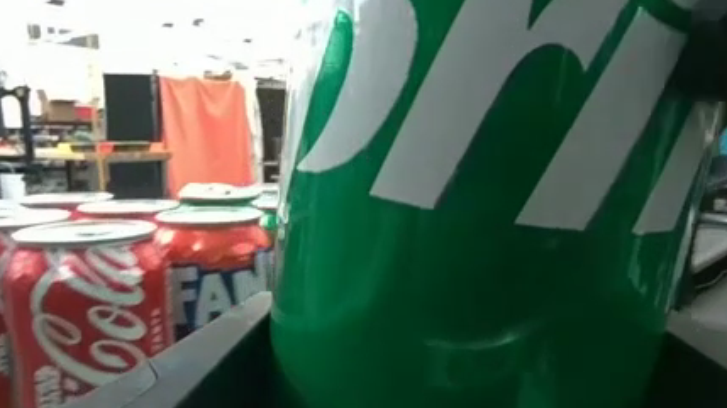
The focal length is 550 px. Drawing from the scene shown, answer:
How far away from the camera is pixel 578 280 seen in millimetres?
66

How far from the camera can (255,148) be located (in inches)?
222.59

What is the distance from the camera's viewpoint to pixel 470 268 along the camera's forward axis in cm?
6.6

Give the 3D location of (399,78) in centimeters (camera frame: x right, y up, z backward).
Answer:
(0.4, 1.5, -6.5)

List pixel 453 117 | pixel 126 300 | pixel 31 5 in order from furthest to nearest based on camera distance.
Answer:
1. pixel 31 5
2. pixel 126 300
3. pixel 453 117

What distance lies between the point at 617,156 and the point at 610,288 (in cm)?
1.7

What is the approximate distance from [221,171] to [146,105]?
1020mm

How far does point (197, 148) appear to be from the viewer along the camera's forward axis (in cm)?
529.9

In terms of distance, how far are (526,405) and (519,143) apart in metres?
0.034

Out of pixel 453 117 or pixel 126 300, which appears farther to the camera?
pixel 126 300

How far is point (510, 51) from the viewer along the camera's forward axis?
6.1 cm

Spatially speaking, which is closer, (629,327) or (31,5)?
(629,327)

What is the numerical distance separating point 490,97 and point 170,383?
5.2 centimetres

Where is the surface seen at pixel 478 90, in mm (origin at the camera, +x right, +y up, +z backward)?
(13, 13, -63)

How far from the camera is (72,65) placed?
4872 mm

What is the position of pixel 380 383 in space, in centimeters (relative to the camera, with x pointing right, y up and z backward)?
(0.2, -2.4, -7.1)

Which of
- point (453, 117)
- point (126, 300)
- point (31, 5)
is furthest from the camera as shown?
point (31, 5)

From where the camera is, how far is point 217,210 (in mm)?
315

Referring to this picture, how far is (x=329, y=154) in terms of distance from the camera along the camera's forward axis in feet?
0.234

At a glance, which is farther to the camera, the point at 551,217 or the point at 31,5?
the point at 31,5

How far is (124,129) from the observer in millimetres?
4586

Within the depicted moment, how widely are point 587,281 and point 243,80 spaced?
5.726 m

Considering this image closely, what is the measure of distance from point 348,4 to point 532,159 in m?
0.029
